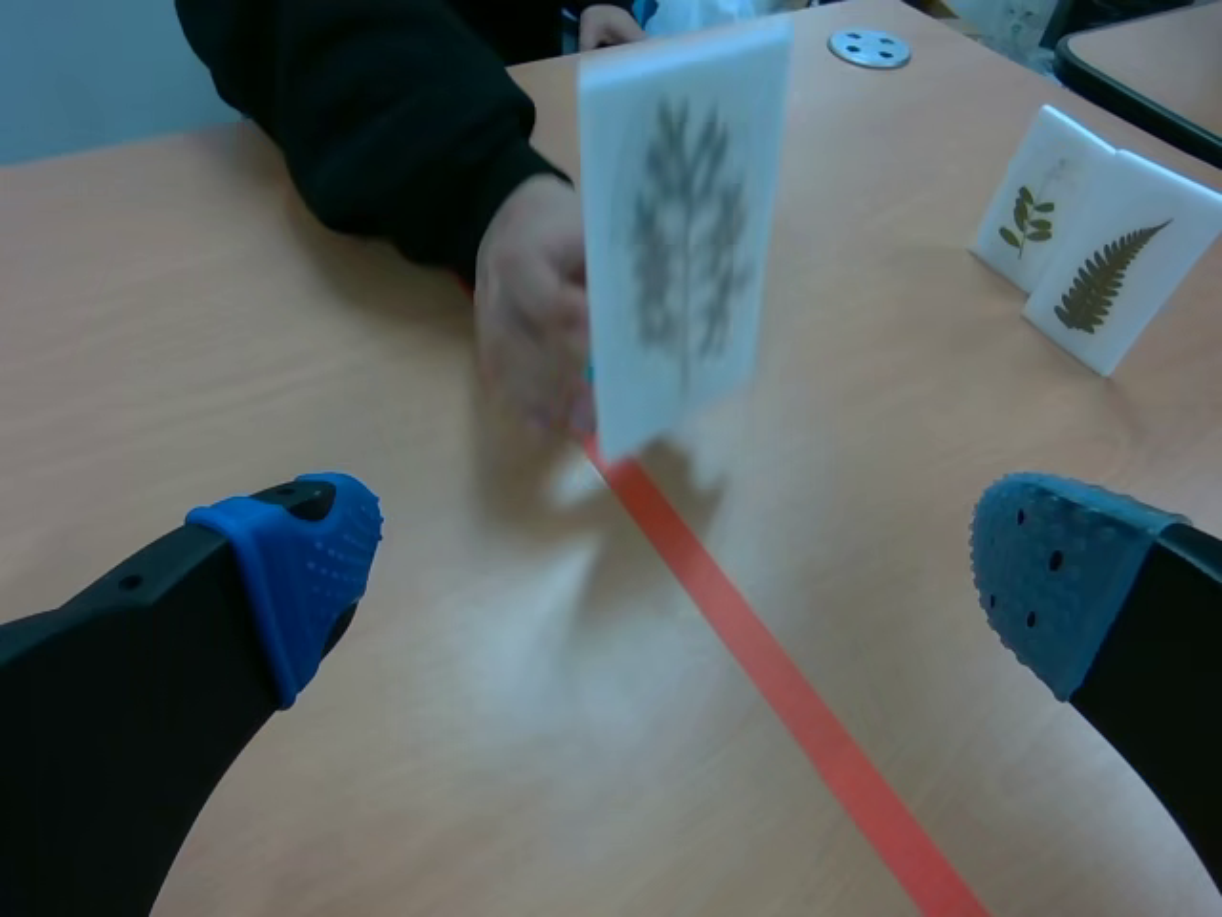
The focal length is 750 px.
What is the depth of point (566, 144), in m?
0.518
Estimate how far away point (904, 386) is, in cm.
39.4
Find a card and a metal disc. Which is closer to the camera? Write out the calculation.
Card: at (680, 115), depth ≈ 23.2 cm
Metal disc: at (871, 48), depth ≈ 62.4 cm
Comparison: 23.2 < 62.4
Closer to the camera: card
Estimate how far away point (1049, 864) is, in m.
0.265
